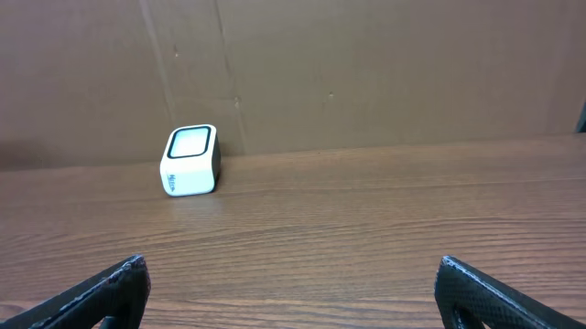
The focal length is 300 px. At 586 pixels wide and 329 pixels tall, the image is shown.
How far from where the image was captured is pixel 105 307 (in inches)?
2.93

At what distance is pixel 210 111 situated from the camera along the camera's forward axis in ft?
2.047

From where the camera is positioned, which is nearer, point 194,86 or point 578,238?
point 578,238

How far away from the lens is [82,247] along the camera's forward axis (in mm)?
418

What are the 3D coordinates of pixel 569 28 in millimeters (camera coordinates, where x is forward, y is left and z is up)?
(508, -481, 232)

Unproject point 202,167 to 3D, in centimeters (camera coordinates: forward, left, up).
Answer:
(49.6, 14.6, -0.7)

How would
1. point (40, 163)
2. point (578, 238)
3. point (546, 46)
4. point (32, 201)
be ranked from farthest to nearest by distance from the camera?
point (40, 163) > point (32, 201) > point (546, 46) > point (578, 238)

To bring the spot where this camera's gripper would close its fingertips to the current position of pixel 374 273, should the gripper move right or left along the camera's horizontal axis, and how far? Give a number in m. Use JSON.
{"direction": "right", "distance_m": 0.091}

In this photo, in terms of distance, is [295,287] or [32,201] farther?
[32,201]

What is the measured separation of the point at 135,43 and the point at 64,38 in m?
0.145

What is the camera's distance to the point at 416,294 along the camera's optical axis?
292 millimetres

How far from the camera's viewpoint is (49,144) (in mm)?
693

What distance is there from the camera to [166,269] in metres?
0.361

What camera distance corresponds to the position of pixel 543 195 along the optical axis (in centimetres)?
41.5

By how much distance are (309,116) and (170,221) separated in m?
0.329

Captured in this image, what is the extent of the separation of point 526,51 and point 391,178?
0.341 metres

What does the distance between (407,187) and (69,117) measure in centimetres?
72.0

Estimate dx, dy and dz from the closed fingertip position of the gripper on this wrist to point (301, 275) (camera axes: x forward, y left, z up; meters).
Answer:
(0.236, -0.013, -0.091)

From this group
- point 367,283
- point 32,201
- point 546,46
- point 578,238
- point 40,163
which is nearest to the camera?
point 367,283

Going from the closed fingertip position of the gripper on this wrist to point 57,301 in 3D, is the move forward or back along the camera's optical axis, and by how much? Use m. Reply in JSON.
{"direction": "back", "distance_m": 0.031}

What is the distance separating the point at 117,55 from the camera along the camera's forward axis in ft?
1.930

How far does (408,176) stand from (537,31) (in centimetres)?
34.2

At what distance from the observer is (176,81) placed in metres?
0.601

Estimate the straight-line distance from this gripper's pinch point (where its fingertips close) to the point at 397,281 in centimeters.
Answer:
25.8

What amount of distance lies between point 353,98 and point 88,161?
63.3cm

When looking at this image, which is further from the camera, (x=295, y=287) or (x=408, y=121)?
(x=408, y=121)

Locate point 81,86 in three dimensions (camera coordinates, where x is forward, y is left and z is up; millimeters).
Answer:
(623, 441, 163)
